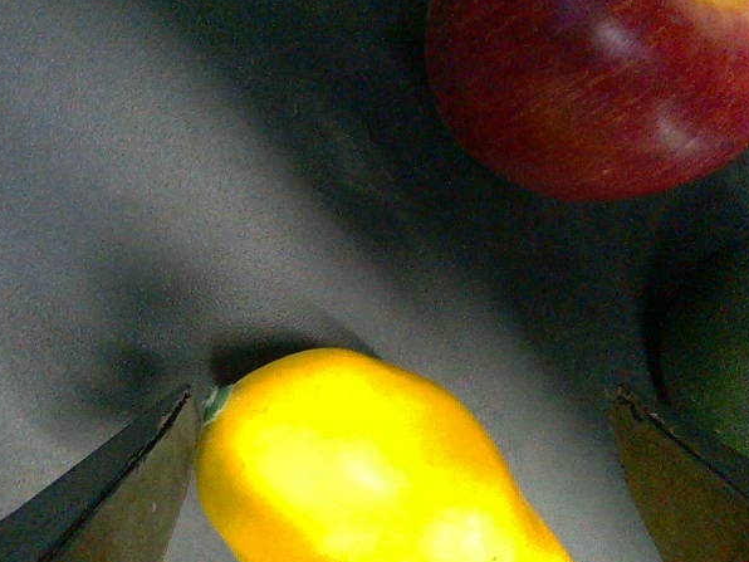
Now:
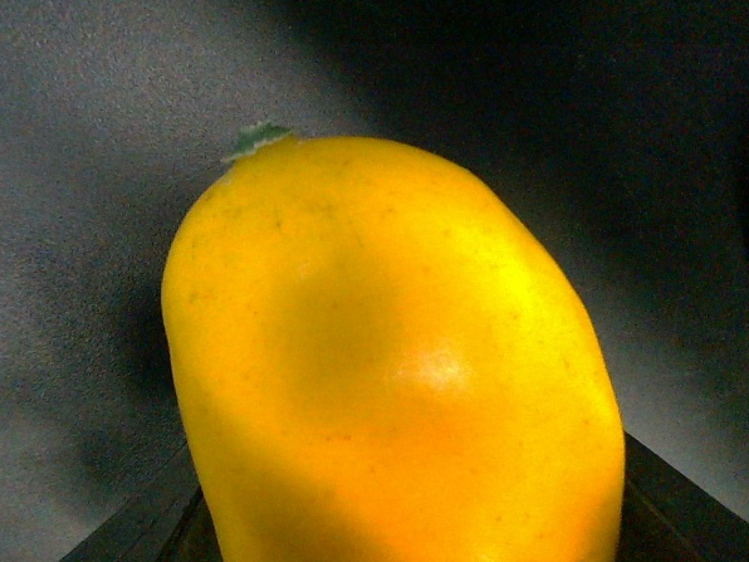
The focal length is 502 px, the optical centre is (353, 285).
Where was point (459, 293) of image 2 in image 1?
[459, 420]
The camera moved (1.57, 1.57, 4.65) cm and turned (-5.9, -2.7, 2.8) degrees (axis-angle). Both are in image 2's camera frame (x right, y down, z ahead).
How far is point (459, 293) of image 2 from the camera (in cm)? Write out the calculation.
Same point in image 1: (459, 420)
Lens distortion: small
With the camera's turn undone = (459, 420) rotated by (5.9, 2.7, -2.8) degrees = (487, 361)
Parallax in y = 361 − 293 = 68 px
Pixels from centre = 361 − 285 = 76 px
Depth = (focal length × move down − pixels from centre × move ahead) / parallax = (502 × 1.57 − 76 × 4.65) / 68 = (788.14 − 353.4) / 68 = 434.74 / 68 = 6.4 cm
